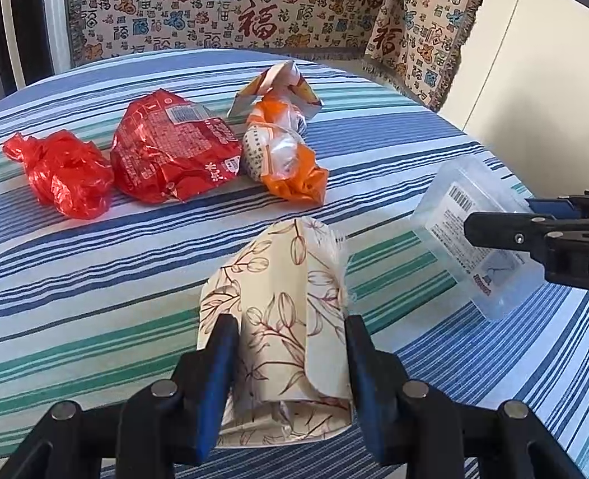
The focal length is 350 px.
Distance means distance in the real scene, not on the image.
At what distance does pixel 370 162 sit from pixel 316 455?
206mm

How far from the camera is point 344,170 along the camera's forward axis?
24.5 cm

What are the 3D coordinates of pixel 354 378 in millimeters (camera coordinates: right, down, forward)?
(17, 40, 91)

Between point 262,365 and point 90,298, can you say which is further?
point 90,298

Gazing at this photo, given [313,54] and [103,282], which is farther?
[313,54]

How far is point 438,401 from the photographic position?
6.9cm

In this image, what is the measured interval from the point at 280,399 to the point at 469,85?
93.8 cm

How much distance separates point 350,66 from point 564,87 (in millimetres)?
701

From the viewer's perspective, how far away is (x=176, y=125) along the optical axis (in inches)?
8.19

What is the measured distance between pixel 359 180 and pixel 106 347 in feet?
0.627

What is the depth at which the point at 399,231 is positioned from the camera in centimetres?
21.3

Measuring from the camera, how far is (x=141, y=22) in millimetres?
678

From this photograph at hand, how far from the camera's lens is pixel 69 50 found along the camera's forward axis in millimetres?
635

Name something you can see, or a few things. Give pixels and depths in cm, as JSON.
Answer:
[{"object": "floral paper packet", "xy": [279, 299], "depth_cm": 11.2}, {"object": "red wrapper", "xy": [173, 153], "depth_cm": 19.8}, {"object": "orange-and-white wrapper", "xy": [281, 142], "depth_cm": 20.8}, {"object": "red plastic bag", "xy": [61, 173], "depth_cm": 16.2}]

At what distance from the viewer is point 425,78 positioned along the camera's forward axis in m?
0.861

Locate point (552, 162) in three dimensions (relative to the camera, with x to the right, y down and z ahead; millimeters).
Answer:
(579, -167, 599)

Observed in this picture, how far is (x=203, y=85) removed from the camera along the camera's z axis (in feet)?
0.984

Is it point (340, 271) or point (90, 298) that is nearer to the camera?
point (340, 271)
